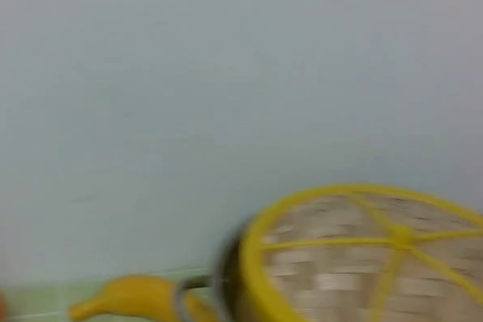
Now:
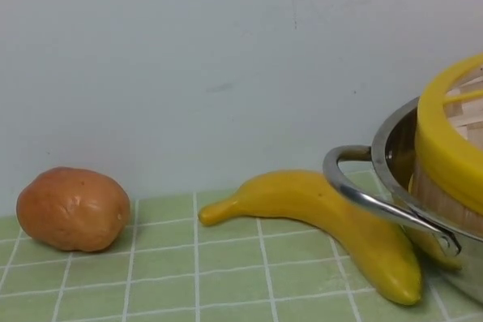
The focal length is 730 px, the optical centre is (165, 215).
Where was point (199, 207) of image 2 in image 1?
[67, 302]
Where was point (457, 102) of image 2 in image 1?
[271, 251]
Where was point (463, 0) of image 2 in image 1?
[287, 141]
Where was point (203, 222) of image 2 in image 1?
[71, 318]
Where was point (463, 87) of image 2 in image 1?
[276, 234]
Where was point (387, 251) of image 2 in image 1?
out of view
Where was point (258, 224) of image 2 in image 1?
[118, 321]
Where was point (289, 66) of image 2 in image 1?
[147, 186]
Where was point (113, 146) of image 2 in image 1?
out of view
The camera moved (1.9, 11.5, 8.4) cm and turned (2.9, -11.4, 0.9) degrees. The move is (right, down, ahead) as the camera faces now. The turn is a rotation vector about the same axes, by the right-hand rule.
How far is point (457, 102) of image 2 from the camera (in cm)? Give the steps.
Match in image 1: (271, 251)
Lens distortion: small
With the camera's turn undone = (271, 251) rotated by (-2.9, 11.4, -0.9) degrees = (427, 288)
Shift in y = 288 − 102 = 186 px
Pixels from centre = 288 − 215 = 73 px
Depth = (focal length × move down − pixels from centre × move ahead) ÷ shift = (730 × 11.5 − 73 × 8.4) ÷ 186 = (8395 − 613.2) ÷ 186 = 7781.8 ÷ 186 = 41.8 cm
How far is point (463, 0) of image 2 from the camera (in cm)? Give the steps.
Match in image 1: (287, 141)
Lens distortion: small
With the camera's turn undone = (287, 141) rotated by (-2.9, 11.4, -0.9) degrees = (442, 172)
Shift in y = 172 − 0 = 172 px
Pixels from centre = 172 − 215 = -43 px
Depth = (focal length × move down − pixels from centre × move ahead) ÷ shift = (730 × 11.5 − (-43) × 8.4) ÷ 172 = (8395 − (-361.2)) ÷ 172 = 8756.2 ÷ 172 = 50.9 cm
